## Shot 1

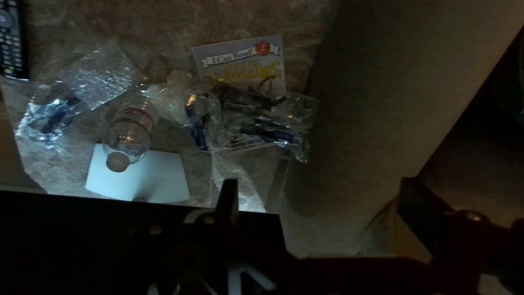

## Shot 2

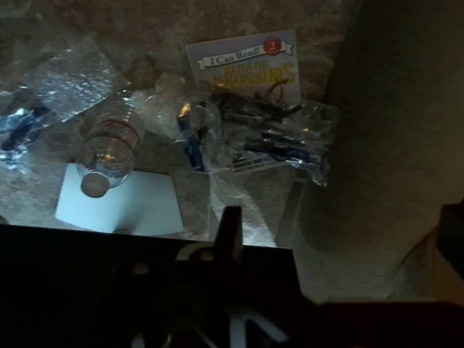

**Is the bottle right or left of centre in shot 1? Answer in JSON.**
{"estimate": "left"}

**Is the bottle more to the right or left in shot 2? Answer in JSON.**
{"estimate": "left"}

